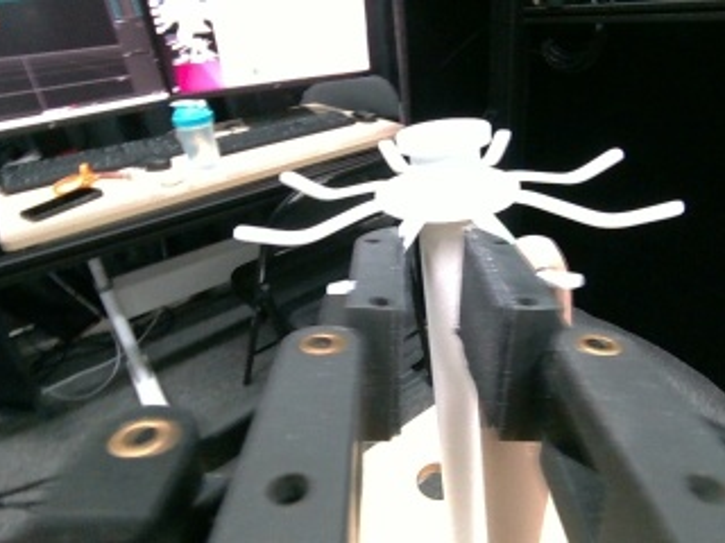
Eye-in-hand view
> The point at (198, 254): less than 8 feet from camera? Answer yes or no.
Yes
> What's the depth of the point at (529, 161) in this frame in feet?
4.7 feet
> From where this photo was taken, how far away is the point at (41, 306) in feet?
5.8 feet
